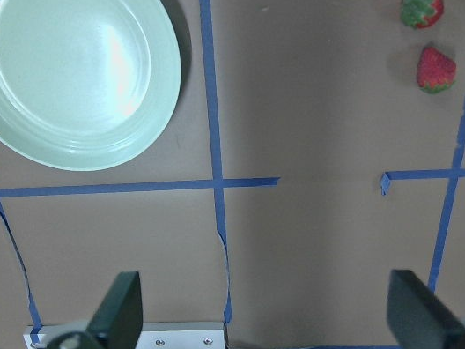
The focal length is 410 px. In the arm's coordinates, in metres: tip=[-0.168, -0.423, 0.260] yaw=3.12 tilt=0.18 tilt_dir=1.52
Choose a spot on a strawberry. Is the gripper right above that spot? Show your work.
Strawberry: pixel (422, 4)
Going straight down, the gripper lands at: (252, 120)
Gap right in the picture ≈ 0.131 m
Gap up in the picture ≈ 0.098 m
Picture right, in the arm's axes = (cos(yaw), sin(yaw)) = (cos(3.12), sin(3.12)) = (-1.000, 0.022)
Picture up, in the arm's axes = (-sin(yaw), cos(yaw)) = (-0.022, -1.000)
Move = gap right · picture right + gap up · picture up = 0.131 · (-1.000, 0.022) + 0.098 · (-0.022, -1.000) = (-0.133, -0.095) m
Goal = tip + move = (-0.168, -0.423) + (-0.133, -0.095) = (-0.301, -0.518) m
Length of the move = √((-0.133)² + (-0.095)²) = 0.163 m
Lined up (within 0.02 m)? 0.163 ≥ 0.02, so no
